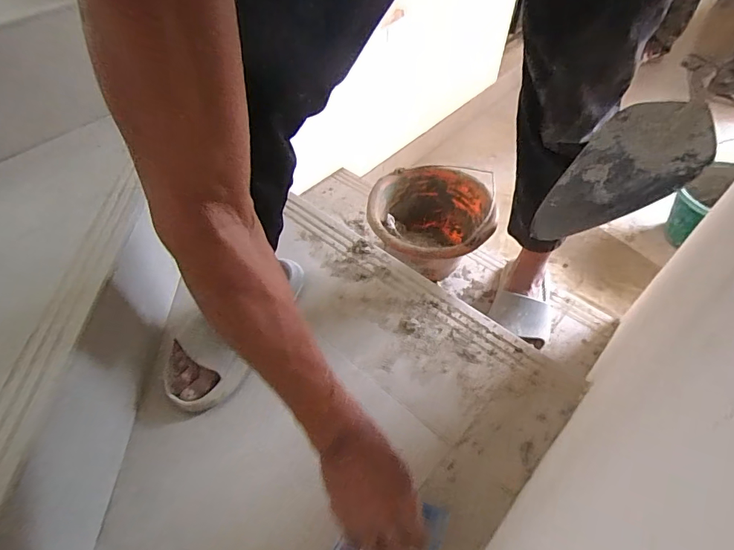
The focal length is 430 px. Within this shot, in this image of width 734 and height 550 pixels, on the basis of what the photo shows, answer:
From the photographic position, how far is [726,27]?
27.0cm

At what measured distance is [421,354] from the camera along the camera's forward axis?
630 mm

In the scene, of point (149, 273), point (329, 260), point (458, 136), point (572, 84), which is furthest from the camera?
point (458, 136)

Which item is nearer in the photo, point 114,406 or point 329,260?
point 114,406

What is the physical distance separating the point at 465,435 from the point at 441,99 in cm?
116.9

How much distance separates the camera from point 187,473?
525mm

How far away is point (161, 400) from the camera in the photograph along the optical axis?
56.4 centimetres

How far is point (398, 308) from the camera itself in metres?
0.679

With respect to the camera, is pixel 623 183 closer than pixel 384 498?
Yes

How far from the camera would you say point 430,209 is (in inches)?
39.75

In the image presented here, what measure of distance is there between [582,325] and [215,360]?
2.275 feet

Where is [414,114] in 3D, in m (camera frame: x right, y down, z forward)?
(0.146, -0.502, 1.345)

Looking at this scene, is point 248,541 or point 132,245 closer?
point 248,541

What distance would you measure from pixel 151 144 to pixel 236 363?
391mm

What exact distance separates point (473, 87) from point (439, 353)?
1.208 meters

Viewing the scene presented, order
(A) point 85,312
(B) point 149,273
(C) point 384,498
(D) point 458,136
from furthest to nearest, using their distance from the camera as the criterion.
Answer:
(D) point 458,136 → (B) point 149,273 → (A) point 85,312 → (C) point 384,498

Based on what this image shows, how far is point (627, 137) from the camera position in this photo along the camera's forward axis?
0.345 meters

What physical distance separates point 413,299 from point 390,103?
0.774 m

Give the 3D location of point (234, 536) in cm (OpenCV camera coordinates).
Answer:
(-15.5, 30.6, 48.8)

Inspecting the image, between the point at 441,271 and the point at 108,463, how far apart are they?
65.2 cm

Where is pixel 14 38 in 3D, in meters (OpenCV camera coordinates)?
(-0.623, -0.418, 0.711)

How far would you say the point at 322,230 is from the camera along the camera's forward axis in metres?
0.788

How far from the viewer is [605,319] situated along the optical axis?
2.880 ft
